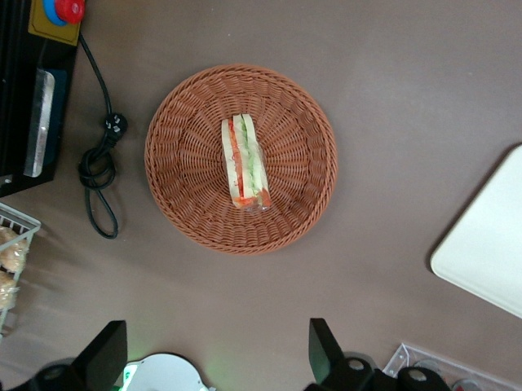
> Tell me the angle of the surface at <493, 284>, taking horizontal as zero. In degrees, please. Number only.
0
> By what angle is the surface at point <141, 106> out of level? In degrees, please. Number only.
0
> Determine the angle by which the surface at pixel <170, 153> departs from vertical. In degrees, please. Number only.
33
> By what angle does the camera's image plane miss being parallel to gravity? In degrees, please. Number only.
73
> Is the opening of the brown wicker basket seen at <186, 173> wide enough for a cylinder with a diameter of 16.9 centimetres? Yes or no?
yes
